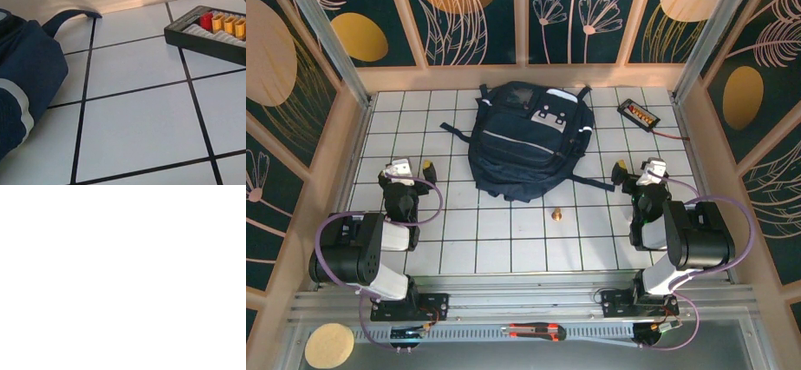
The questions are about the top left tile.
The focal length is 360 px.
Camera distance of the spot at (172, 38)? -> 38.5 cm
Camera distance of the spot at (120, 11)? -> 49.8 cm
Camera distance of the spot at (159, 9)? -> 47.4 cm
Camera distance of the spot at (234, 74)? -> 32.2 cm
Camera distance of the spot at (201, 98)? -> 30.6 cm
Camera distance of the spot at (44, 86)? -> 30.7 cm
